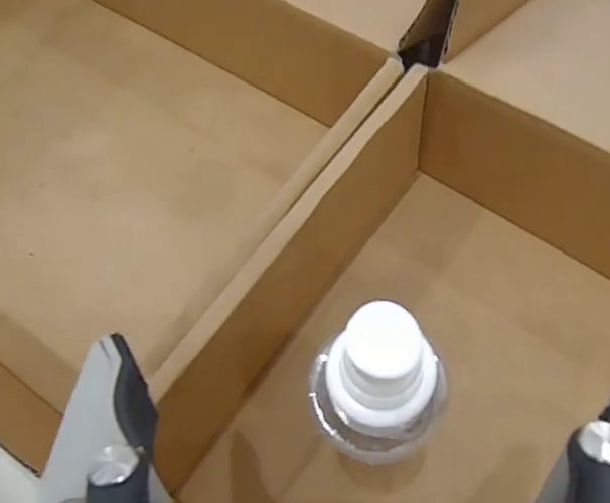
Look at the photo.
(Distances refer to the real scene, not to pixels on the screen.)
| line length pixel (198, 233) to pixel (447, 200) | 131 mm |
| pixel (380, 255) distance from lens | 242 mm |
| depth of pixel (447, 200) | 250 mm |
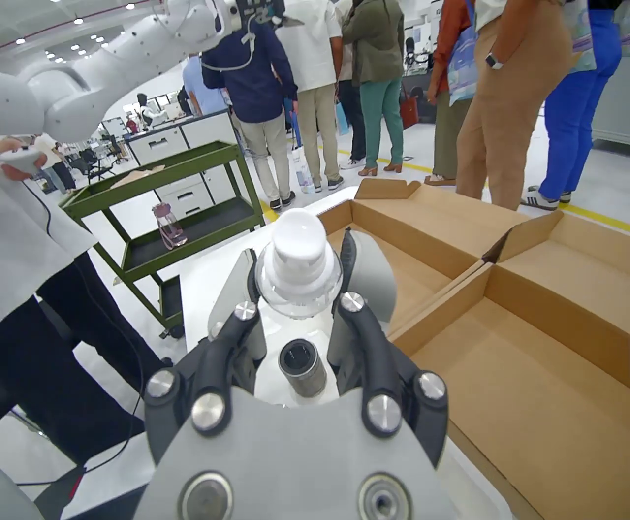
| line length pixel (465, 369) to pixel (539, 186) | 1946 mm |
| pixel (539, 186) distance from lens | 1492 mm |
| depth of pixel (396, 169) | 2262 mm |
